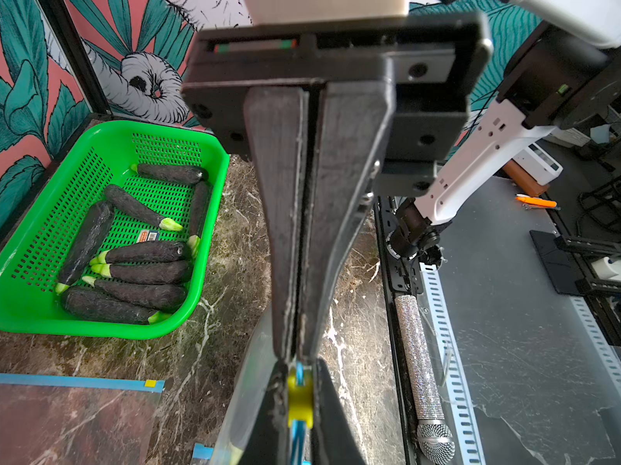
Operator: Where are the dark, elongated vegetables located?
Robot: The dark, elongated vegetables are in the green basket.
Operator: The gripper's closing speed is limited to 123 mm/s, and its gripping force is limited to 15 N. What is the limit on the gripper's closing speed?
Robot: 123 mm/s
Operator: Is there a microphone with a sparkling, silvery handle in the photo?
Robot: Yes, there is.
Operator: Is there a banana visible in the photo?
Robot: No, there is not.
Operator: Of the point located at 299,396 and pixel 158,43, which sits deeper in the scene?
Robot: Pixel 158,43
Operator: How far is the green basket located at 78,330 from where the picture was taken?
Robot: 32.0 cm
